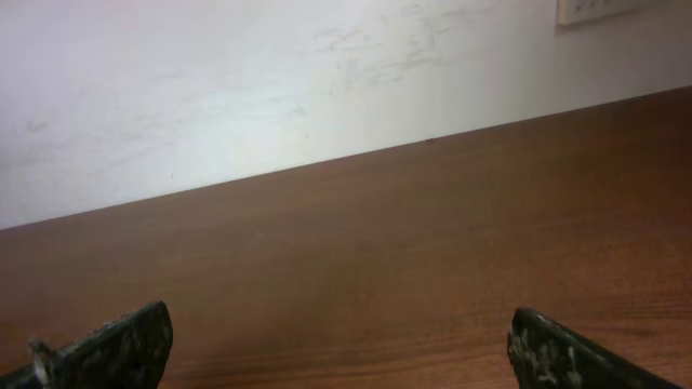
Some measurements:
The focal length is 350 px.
Operator: i need the depth for point [236, 317]
Reply in plain English.
Robot: Its depth is about 34.7 centimetres.
Operator: How far does point [85, 53] sit from point [369, 151]? Reply in plain English.
Robot: About 48.1 centimetres, straight-line.
Operator: Let me know the depth of point [490, 69]. Reply in plain English.
Robot: Roughly 56.1 centimetres from the viewpoint.
Operator: Let me know whether point [85, 53] is farther from the camera than 100 centimetres. True or false?
Robot: false
Operator: distance camera point [450, 31]
Reply in plain English.
Robot: Roughly 53.4 centimetres from the viewpoint.
Operator: Quick one: depth of point [369, 151]? Reply in plain English.
Robot: Depth: 62.8 centimetres.
Operator: If I'm looking through this camera, how far away is point [321, 369]? Reply in plain English.
Robot: The depth is 27.8 centimetres.
